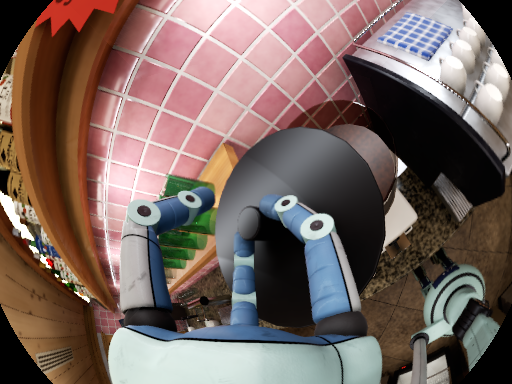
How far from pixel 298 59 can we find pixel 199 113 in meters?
0.30

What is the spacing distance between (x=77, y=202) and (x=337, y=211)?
1.476 ft

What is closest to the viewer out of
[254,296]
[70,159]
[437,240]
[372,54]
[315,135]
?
[254,296]

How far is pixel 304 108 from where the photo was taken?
46.4cm

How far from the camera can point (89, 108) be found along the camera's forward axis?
0.21 metres

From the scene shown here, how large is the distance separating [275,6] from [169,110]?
35.8 cm

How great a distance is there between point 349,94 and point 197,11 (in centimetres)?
52.8

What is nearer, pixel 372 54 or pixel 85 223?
pixel 372 54

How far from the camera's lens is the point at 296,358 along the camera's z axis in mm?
18

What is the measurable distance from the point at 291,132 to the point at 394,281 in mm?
726

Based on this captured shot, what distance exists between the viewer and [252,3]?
194mm

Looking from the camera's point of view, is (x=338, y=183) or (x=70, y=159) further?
(x=70, y=159)

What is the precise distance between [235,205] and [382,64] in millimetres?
434

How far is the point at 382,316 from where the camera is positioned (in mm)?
954

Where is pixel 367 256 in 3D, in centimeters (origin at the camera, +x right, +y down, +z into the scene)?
(7.0, 4.0, 8.4)

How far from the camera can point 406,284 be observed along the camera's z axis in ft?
2.97

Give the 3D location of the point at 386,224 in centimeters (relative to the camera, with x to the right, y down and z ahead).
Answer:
(30.3, 7.5, 30.3)

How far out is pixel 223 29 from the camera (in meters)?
0.23

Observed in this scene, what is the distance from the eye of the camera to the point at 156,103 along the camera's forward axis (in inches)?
12.14

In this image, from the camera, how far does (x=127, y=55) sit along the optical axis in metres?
0.19

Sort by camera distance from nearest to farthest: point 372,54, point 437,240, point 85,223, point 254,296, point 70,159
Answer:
1. point 254,296
2. point 70,159
3. point 372,54
4. point 85,223
5. point 437,240

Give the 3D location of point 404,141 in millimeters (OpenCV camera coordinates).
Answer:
(473, -161, 371)

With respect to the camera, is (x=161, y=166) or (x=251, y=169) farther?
(x=161, y=166)
